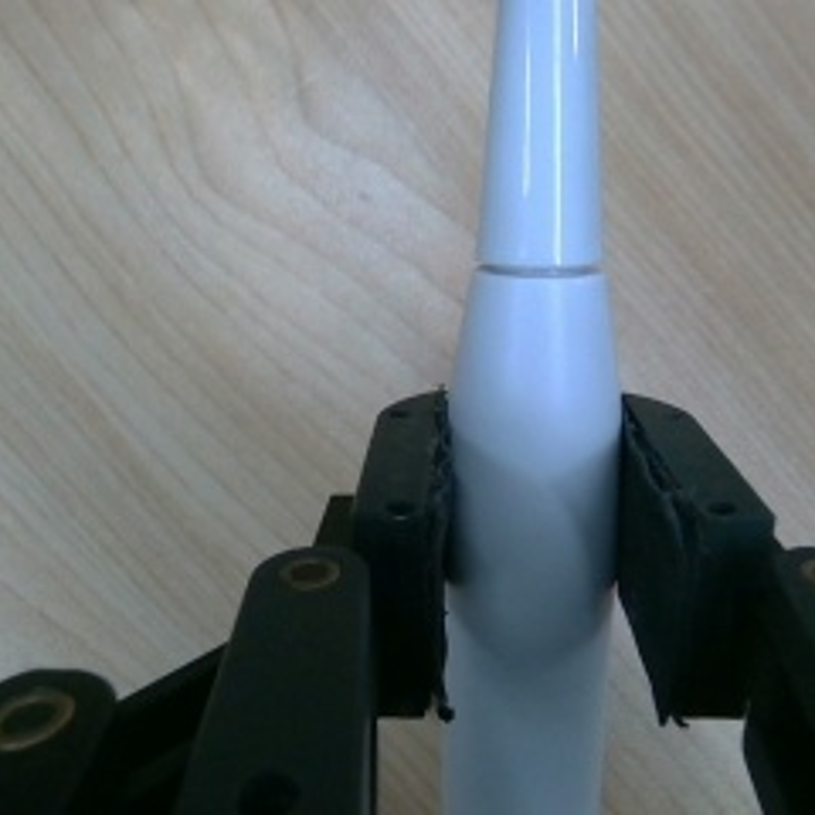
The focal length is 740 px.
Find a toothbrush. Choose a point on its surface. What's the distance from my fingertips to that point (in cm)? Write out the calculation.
Where the fingertips would meet: at (525, 463), depth ≈ 11.2 cm
Toothbrush: at (534, 415), depth ≈ 8.8 cm
Ahead = object depth - fingertip depth = 8.8 - 11.2 = -2.4 cm
Right of the fingertips ≈ -0.1 cm
Down from the fingertips ≈ -0.7 cm
Straight-line distance = sqrt(ahead^2 + right^2 + down^2) = sqrt((-2.4)^2 + (-0.1)^2 + (-0.7)^2) = 2.5 cm
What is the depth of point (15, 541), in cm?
14.9
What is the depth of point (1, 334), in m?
0.151
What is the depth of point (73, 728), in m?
0.057
